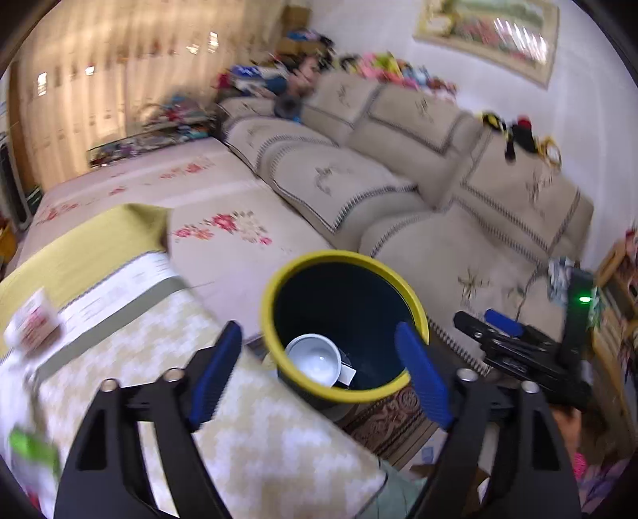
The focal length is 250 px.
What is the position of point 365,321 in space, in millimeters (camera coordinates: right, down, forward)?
(88, 107, 435)

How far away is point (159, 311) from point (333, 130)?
1759 millimetres

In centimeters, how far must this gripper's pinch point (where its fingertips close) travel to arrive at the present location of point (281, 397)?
10.7

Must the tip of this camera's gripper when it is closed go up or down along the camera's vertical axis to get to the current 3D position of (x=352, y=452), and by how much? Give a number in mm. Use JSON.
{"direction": "down", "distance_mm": 130}

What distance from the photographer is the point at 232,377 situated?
0.19 m

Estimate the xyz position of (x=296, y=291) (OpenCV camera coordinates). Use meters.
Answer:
(-0.032, 0.043, 0.380)

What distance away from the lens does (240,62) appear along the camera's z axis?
6.075 feet

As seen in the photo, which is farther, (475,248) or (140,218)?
(475,248)

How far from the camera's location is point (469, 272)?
2.497ft

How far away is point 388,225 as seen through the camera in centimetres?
90.4

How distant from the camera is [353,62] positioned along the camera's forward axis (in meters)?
1.49

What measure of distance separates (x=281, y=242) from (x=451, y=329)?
2.616 feet

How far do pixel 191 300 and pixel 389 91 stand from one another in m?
1.70

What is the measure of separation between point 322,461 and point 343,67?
2302mm

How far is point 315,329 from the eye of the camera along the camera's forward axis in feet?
1.51

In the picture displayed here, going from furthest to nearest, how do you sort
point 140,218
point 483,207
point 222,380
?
point 483,207
point 140,218
point 222,380

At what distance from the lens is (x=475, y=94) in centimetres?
102.1

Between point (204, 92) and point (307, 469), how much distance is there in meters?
2.91

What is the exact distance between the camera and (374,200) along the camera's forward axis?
980 mm

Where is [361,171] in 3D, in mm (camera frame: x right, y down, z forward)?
(221, -461, 1150)

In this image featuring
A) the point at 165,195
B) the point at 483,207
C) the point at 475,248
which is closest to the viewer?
the point at 475,248

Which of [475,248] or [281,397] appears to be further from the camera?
[475,248]

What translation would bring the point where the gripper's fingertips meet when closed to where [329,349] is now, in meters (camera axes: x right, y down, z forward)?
(0.023, 0.112, 0.272)

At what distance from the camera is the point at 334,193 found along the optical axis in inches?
40.09

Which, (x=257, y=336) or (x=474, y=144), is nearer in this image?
(x=257, y=336)

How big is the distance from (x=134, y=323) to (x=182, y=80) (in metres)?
2.72

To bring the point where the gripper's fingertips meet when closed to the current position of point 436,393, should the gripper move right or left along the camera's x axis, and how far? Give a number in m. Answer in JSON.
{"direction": "right", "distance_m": 0.041}
